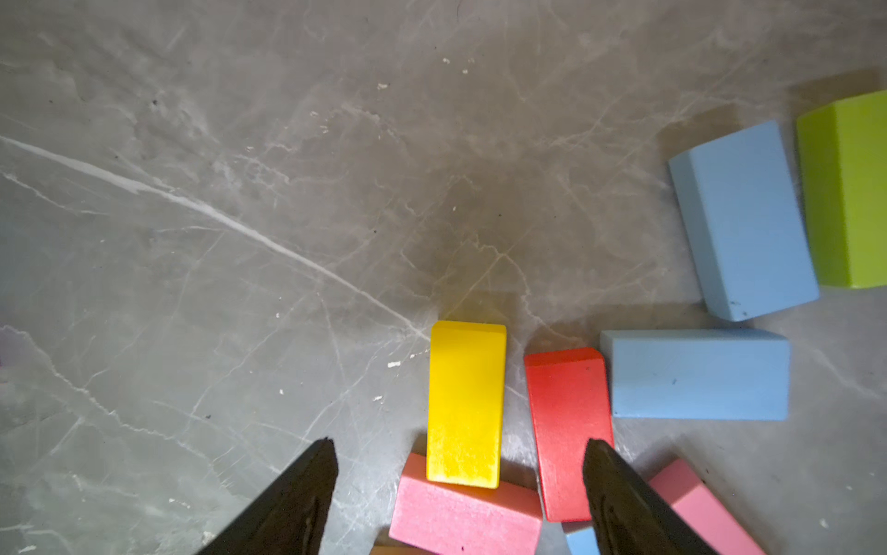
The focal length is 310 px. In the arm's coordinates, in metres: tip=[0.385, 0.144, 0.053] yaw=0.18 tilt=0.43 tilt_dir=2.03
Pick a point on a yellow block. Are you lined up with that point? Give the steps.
Yellow block: pixel (466, 403)
Going straight down, the gripper lands at: (465, 404)
Offset right in the image ≈ 0.001 m
Offset up in the image ≈ 0.001 m
Image right, in the arm's axes = (cos(yaw), sin(yaw)) = (cos(0.18), sin(0.18)) = (0.984, 0.179)
Image up, in the arm's axes = (-sin(yaw), cos(yaw)) = (-0.179, 0.984)
Move = offset right × image right + offset up × image up = 0.001 × (0.984, 0.179) + 0.001 × (-0.179, 0.984) = (0.001, 0.001) m
Goal = tip + move = (0.385, 0.144) + (0.001, 0.001) = (0.386, 0.145) m
Distance to move = √(0.001² + 0.001²) = 0.001 m
Lined up (within 0.02 m)? 0.001 < 0.02, so yes
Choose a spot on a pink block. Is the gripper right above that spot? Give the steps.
Pink block: pixel (466, 519)
Going straight down, the gripper lands at: (465, 404)
Offset right in the image ≈ 0.002 m
Offset up in the image ≈ -0.047 m
Image right, in the arm's axes = (cos(yaw), sin(yaw)) = (cos(0.18), sin(0.18)) = (0.984, 0.179)
Image up, in the arm's axes = (-sin(yaw), cos(yaw)) = (-0.179, 0.984)
Move = offset right × image right + offset up × image up = 0.002 × (0.984, 0.179) + (-0.047) × (-0.179, 0.984) = (0.010, -0.046) m
Goal = tip + move = (0.385, 0.144) + (0.010, -0.046) = (0.395, 0.098) m
Distance to move = √(0.010² + (-0.046)²) = 0.047 m
Lined up (within 0.02 m)? 0.047 ≥ 0.02, so no
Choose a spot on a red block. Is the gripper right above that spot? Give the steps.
Red block: pixel (566, 432)
Going straight down, the gripper lands at: (465, 404)
Offset right in the image ≈ 0.040 m
Offset up in the image ≈ -0.007 m
Image right, in the arm's axes = (cos(yaw), sin(yaw)) = (cos(0.18), sin(0.18)) = (0.984, 0.179)
Image up, in the arm's axes = (-sin(yaw), cos(yaw)) = (-0.179, 0.984)
Move = offset right × image right + offset up × image up = 0.040 × (0.984, 0.179) + (-0.007) × (-0.179, 0.984) = (0.041, 0.000) m
Goal = tip + move = (0.385, 0.144) + (0.041, 0.000) = (0.426, 0.144) m
Distance to move = √(0.041² + 0.000²) = 0.041 m
Lined up (within 0.02 m)? 0.041 ≥ 0.02, so no
